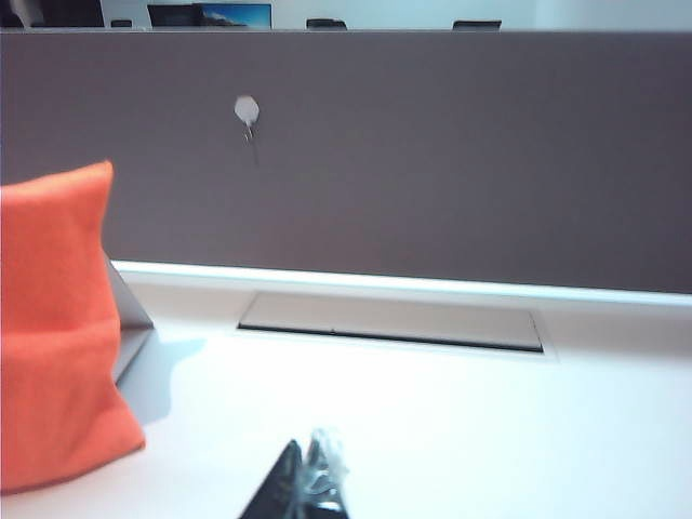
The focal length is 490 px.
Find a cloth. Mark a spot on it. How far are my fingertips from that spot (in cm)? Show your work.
Where the fingertips would meet: at (306, 449), depth ≈ 9.6 cm
Cloth: at (54, 336), depth ≈ 39.6 cm
Forward = object depth - fingertip depth = 39.6 - 9.6 = 30.0 cm
Right of the fingertips ≈ -23.0 cm
Down from the fingertips ≈ 2.6 cm
Total distance = sqrt(forward^2 + right^2 + down^2) = sqrt(30.0^2 + (-23.0)^2 + 2.6^2) = 37.9 cm
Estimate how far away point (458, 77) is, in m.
0.57
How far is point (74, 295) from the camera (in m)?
0.41
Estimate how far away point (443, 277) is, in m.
0.69
